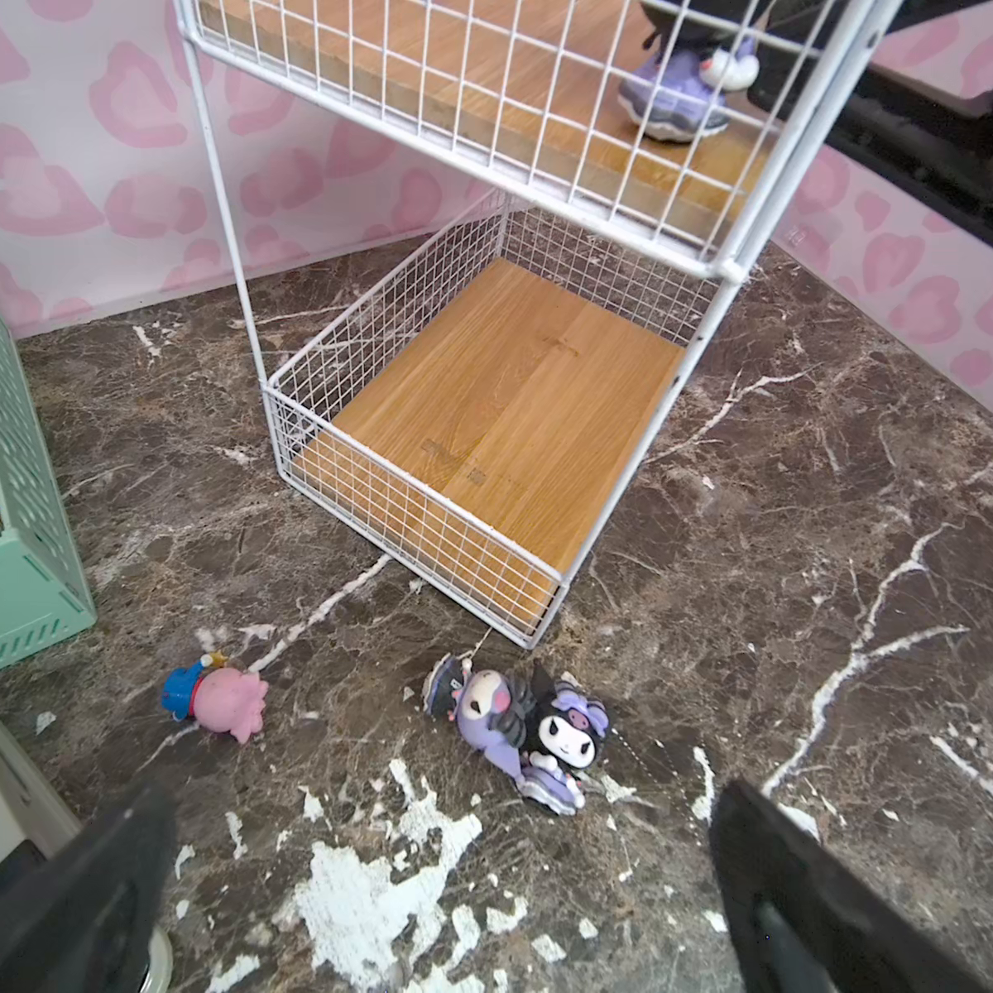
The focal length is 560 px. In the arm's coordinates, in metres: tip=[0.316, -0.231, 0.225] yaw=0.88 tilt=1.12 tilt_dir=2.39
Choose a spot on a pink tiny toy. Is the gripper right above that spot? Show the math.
Pink tiny toy: at (215, 694)
Spot straight below the gripper: (380, 896)
Offset right in the image ≈ -0.089 m
Offset up in the image ≈ 0.077 m
Image right, in the arm's axes = (cos(yaw), sin(yaw)) = (cos(0.88), sin(0.88)) = (0.637, 0.771)
Image up, in the arm's axes = (-sin(yaw), cos(yaw)) = (-0.771, 0.637)
Move = offset right * image right + offset up * image up = -0.089 * (0.637, 0.771) + 0.077 * (-0.771, 0.637) = (-0.116, -0.020) m
New position = tip + move = (0.316, -0.231) + (-0.116, -0.020) = (0.200, -0.251) m
Length of the move = sqrt((-0.116)^2 + (-0.020)^2) = 0.118 m
Lined up (within 0.02 m)? 0.118 >= 0.02, so no
